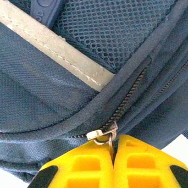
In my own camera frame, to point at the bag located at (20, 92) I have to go up.
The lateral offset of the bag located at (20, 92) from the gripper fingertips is 44 millimetres left.
